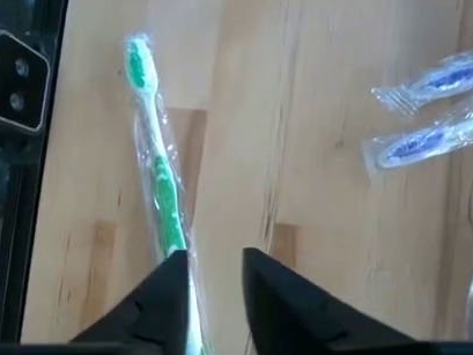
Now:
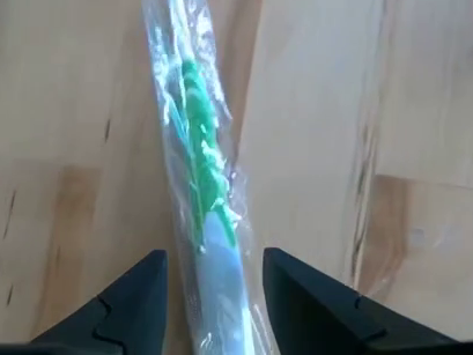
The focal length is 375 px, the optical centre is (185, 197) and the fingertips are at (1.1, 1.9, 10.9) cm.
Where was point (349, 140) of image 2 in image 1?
[259, 202]
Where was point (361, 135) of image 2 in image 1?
[267, 200]
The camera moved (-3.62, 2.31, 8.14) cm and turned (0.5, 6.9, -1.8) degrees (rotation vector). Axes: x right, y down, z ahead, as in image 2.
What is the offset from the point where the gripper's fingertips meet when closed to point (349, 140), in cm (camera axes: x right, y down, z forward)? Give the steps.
Match in image 1: (259, 202)
Lens distortion: small
With the camera's turn undone = (259, 202) rotated by (-0.5, -6.9, 1.8) degrees = (213, 207)
Parallax in x = 213 - 349 = -136 px
Pixels from centre = 213 - 185 = 28 px
Depth = (focal length · move right - pixels from centre · move ahead) / parallax = (375 · (-3.62) - 28 · 8.14) / (-136) = (-1357.5 - 227.92) / (-136) = -1585.42 / (-136) = 11.7 cm
Right of the camera = (x - centre x) · depth / focal length = (349 - 185) · 11.7 / 375 = 5.1 cm
Down from the camera = (y - centre y) · depth / focal length = (140 - 197) · 11.7 / 375 = -1.8 cm
Offset = (right, down, depth) - fingertips = (5.1, -1.8, 11.7) - (1.1, 1.9, 10.9) = (4.0, -3.7, 0.8) cm
Between the fingers? no
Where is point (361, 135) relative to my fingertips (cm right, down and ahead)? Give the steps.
Match in image 1: (267, 200)
Lens distortion: small
With the camera's turn undone = (267, 200) rotated by (-0.5, -6.9, 1.8) degrees = (221, 205)
Parallax in x = 221 - 361 = -140 px
Pixels from centre = 221 - 185 = 36 px
Depth = (focal length · move right - pixels from centre · move ahead) / parallax = (375 · (-3.62) - 36 · 8.14) / (-140) = (-1357.5 - 293.04) / (-140) = -1650.54 / (-140) = 11.8 cm
Right of the camera = (x - centre x) · depth / focal length = (361 - 185) · 11.8 / 375 = 5.5 cm
Down from the camera = (y - centre y) · depth / focal length = (135 - 197) · 11.8 / 375 = -2.0 cm
Offset = (right, down, depth) - fingertips = (5.5, -2.0, 11.8) - (1.1, 1.9, 10.9) = (4.4, -3.9, 0.9) cm
Between the fingers? no
